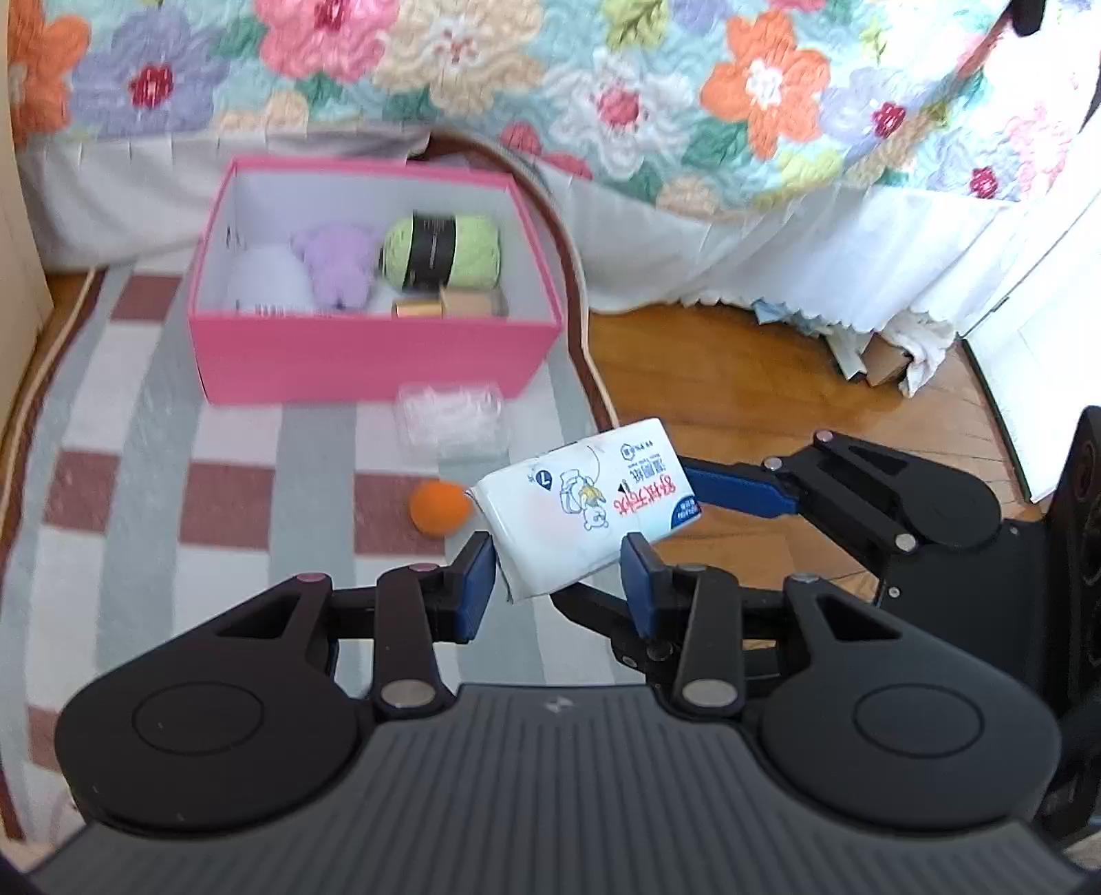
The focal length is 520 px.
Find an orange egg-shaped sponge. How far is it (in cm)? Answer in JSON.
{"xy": [441, 508], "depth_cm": 35.5}
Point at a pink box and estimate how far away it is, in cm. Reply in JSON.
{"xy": [250, 359], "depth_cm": 31.9}
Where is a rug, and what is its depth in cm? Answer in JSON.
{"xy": [162, 504], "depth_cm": 29.0}
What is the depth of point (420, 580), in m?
0.102
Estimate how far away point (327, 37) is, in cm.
34.7
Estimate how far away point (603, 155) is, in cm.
45.3
